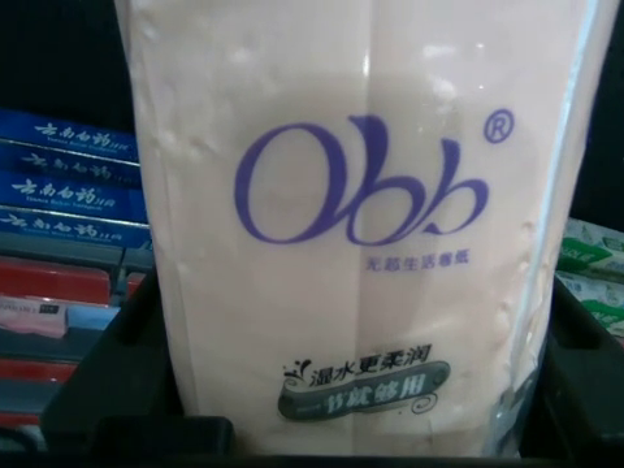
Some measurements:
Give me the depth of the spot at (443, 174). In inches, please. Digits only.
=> 2.4
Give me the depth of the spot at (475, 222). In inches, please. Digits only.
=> 2.5
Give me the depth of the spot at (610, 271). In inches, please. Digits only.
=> 20.2
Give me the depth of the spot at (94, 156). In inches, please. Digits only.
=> 14.2
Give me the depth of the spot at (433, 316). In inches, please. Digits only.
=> 2.7
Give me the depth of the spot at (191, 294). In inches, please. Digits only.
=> 2.7
